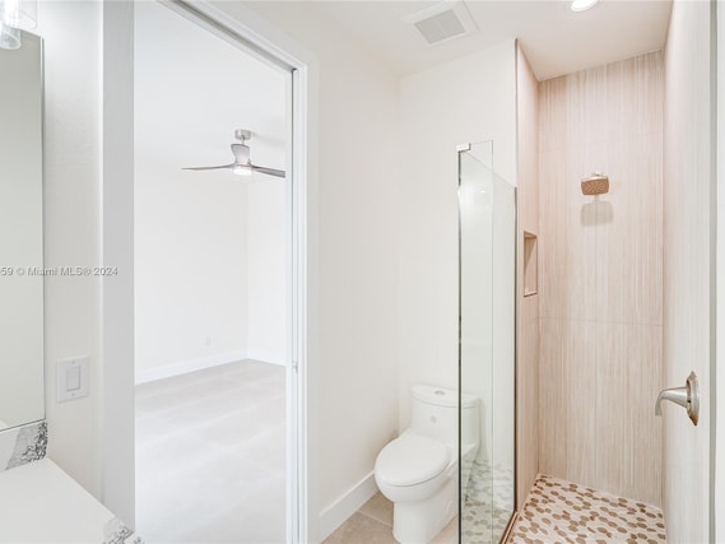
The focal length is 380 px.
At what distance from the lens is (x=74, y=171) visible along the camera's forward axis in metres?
1.06

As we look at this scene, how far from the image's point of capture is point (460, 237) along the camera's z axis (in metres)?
1.40

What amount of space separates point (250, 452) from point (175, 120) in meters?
2.81

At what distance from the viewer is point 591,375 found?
240 cm

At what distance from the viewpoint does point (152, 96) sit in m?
2.84

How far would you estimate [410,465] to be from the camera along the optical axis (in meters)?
1.88

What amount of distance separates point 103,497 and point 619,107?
3.07m

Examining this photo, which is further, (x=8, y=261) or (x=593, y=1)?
(x=593, y=1)

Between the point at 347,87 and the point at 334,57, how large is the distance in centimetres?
15

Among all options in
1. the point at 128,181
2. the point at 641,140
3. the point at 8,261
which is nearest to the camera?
the point at 8,261

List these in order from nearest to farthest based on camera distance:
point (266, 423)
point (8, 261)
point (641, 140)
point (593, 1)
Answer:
point (8, 261), point (593, 1), point (641, 140), point (266, 423)

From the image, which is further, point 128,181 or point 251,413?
point 251,413

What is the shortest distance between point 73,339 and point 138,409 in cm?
319

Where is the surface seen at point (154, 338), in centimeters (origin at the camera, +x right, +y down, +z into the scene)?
(-256, 81, 473)

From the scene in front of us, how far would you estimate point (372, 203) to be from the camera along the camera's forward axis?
2293 millimetres

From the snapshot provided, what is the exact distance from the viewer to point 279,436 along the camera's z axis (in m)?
3.10

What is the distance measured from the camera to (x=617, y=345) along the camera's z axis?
2.33 meters

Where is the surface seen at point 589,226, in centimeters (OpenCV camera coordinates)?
(141, -29, 239)

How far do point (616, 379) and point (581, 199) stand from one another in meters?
1.12

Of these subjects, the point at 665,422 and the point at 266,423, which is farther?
the point at 266,423

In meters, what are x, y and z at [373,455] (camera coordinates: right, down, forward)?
(0.07, 1.10, 2.30)

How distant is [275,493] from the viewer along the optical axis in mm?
2318

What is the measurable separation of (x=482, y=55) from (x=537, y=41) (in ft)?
0.95
